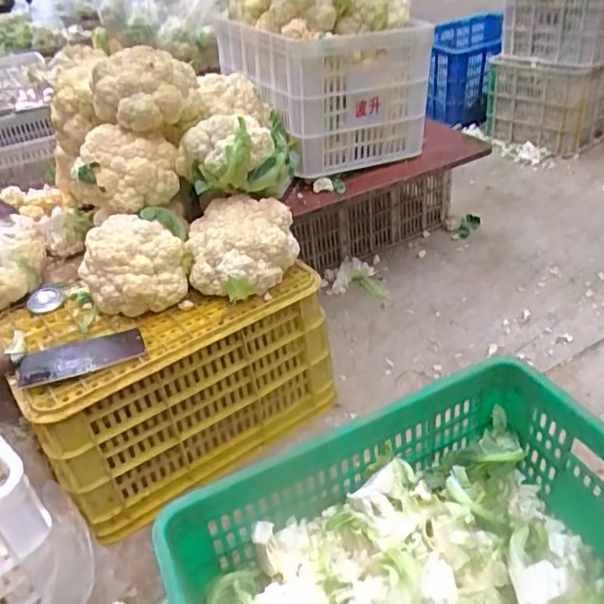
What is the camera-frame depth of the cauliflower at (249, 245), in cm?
99.5
